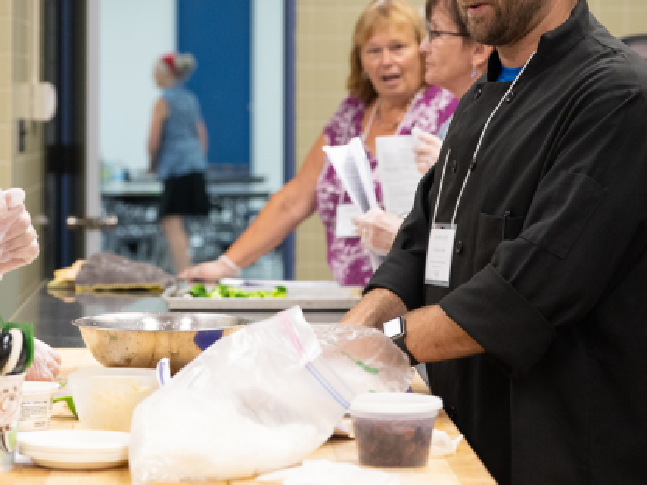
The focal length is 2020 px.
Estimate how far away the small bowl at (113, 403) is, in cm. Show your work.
Endpoints: (68, 385), (159, 385)
True size ~ 15.2 cm
Size in the image = 159 - 68 = 91 px
Distance from the camera = focal length * true size / size in the image = 2020 * 15.2 / 91 = 337.4 cm
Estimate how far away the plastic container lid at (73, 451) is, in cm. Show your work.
Endpoints: (18, 448), (128, 448)
True size ~ 17.5 cm
Size in the image = 128 - 18 = 110 px
Distance from the camera = focal length * true size / size in the image = 2020 * 17.5 / 110 = 321.4 cm
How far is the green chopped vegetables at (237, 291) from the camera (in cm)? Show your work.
Endpoints: (188, 290), (286, 290)
True size ~ 24.1 cm
Size in the image = 286 - 188 = 98 px
Distance from the camera = focal length * true size / size in the image = 2020 * 24.1 / 98 = 496.8 cm
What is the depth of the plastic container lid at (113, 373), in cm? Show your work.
Endpoints: (68, 377), (155, 377)
True size ~ 14.7 cm
Size in the image = 155 - 68 = 87 px
Distance from the camera = focal length * true size / size in the image = 2020 * 14.7 / 87 = 341.3 cm
